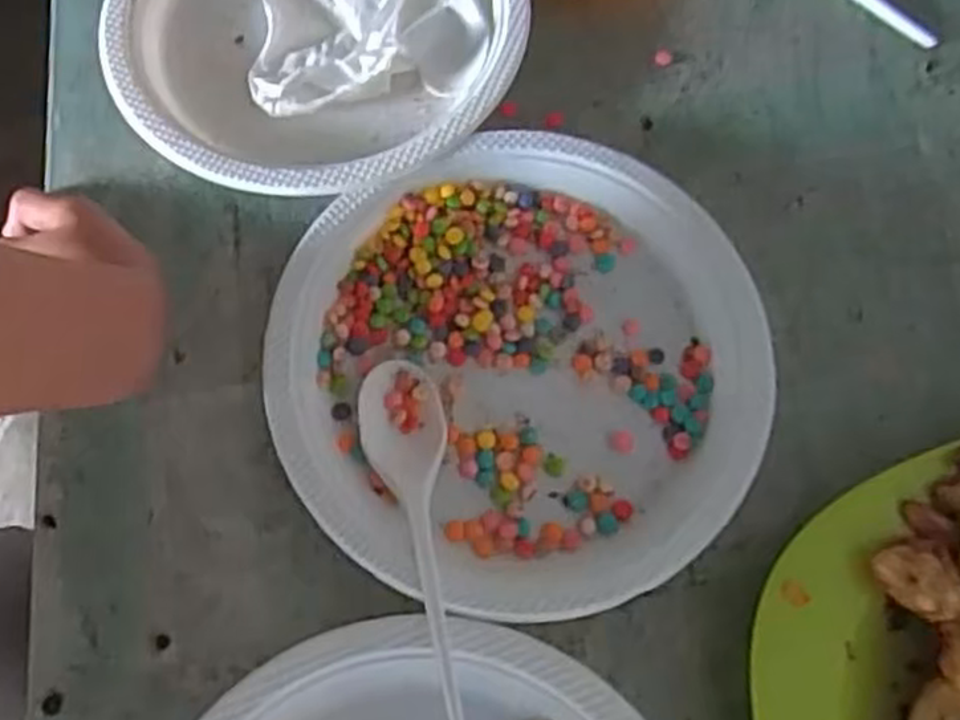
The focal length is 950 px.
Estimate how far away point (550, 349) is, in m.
0.39
